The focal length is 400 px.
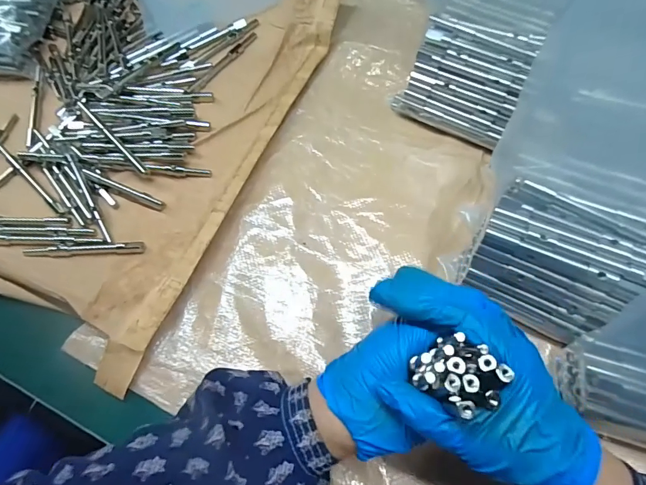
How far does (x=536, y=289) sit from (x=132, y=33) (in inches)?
20.23

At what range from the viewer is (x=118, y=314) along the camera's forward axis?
32.6cm

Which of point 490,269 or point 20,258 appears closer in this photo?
point 490,269

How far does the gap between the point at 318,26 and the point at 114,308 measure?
352 mm

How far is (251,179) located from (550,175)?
254 millimetres

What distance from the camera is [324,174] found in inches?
15.31

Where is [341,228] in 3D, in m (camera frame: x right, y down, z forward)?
(0.017, -0.013, 0.366)

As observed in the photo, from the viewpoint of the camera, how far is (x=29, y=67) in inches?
18.91

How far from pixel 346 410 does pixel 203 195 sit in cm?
24.7

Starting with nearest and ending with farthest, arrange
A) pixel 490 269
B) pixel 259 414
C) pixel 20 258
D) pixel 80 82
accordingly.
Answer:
1. pixel 259 414
2. pixel 490 269
3. pixel 20 258
4. pixel 80 82

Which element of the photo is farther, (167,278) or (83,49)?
(83,49)

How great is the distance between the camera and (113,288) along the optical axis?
34.3 cm

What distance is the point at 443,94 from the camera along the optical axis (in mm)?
379

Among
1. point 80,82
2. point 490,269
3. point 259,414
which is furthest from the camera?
point 80,82

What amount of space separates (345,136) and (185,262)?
0.199m

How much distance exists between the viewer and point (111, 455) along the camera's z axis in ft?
0.829

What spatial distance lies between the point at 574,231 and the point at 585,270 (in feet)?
0.088

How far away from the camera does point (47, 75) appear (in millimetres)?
469

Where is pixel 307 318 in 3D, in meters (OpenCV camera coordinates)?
(-0.012, 0.062, 0.331)

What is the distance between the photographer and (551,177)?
29.6cm

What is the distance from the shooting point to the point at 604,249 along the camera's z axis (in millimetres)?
263

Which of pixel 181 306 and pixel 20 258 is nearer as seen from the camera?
pixel 181 306

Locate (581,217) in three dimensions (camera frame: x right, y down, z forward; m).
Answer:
(0.178, -0.017, 0.272)
